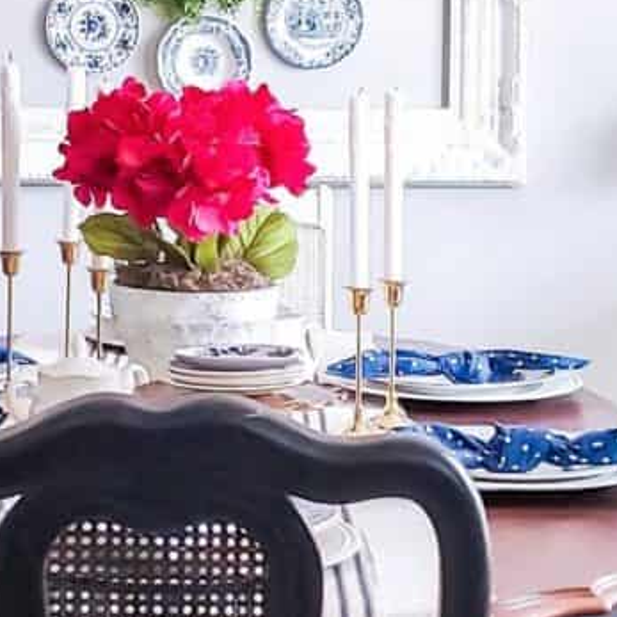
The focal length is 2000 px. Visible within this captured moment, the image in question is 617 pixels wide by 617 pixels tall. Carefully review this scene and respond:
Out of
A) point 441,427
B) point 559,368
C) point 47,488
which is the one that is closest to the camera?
point 47,488

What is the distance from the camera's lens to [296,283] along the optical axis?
11.1 ft

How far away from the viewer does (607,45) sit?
414 cm

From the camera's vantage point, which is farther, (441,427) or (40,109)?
(40,109)

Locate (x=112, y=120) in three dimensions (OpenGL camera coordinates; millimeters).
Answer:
(-218, 210, -2244)

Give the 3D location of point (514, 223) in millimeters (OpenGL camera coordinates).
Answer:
(421, 173, -4164)

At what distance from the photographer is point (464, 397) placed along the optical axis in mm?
2446

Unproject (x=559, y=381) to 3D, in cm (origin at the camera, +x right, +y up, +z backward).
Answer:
(32, -9, -257)

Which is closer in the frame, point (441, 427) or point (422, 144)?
point (441, 427)

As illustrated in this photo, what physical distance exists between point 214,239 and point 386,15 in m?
1.83

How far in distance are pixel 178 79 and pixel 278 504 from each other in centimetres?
296

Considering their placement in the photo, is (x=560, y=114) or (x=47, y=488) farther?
(x=560, y=114)

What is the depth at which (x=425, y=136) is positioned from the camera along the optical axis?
13.4ft

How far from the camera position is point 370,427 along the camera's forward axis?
220 cm

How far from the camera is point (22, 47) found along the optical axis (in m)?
4.05

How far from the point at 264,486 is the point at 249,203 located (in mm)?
1099

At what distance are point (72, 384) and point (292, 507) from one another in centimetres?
92

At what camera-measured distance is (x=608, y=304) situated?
418cm

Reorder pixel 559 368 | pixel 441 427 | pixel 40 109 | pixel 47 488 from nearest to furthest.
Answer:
pixel 47 488 < pixel 441 427 < pixel 559 368 < pixel 40 109

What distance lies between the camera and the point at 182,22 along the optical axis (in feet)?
13.3

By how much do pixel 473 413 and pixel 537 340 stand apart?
175 cm

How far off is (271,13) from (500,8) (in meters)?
0.46

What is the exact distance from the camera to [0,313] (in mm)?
4114
